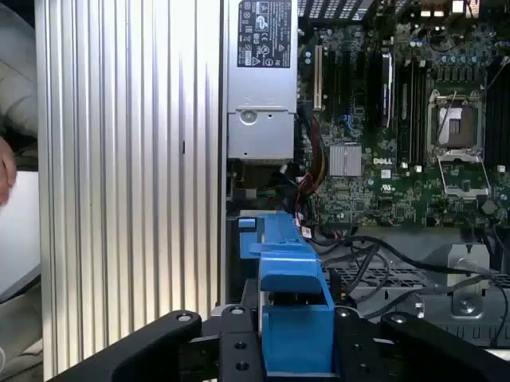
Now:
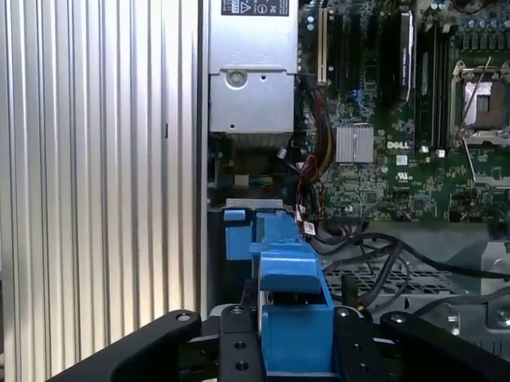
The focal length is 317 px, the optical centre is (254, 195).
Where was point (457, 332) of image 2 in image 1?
[421, 315]
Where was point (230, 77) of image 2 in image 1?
[244, 115]
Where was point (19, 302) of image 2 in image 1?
[55, 295]
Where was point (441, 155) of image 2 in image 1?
[419, 170]
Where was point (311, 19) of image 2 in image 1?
[309, 54]
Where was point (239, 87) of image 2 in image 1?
[251, 123]
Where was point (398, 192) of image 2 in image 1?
[382, 202]
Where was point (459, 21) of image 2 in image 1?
[434, 56]
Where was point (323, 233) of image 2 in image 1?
[319, 236]
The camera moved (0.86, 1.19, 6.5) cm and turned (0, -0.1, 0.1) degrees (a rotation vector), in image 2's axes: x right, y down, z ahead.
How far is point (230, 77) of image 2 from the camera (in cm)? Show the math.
In image 1: (244, 115)
Lens distortion: small
With the camera's turn undone = (244, 115) rotated by (0, 0.1, -0.1) degrees = (244, 115)
Shift in y = 115 - 77 = 38 px
Pixels from centre = 115 - 195 = -80 px
Depth = (focal length * move down - pixels from centre * move ahead) / shift = (317 * 1.19 - (-80) * 6.5) / 38 = (377.23 - (-520)) / 38 = 897.23 / 38 = 23.6 cm
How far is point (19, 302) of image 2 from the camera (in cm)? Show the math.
In image 1: (55, 295)
Lens distortion: small
With the camera's turn undone = (55, 295) rotated by (0, 0.1, -0.1) degrees = (56, 295)
Shift in x = 56 - 19 = 37 px
Pixels from centre = 56 - 254 = -198 px
Depth = (focal length * move right - pixels from centre * move ahead) / shift = (317 * 0.86 - (-198) * 6.5) / 37 = (272.62 - (-1287)) / 37 = 1559.62 / 37 = 42.2 cm
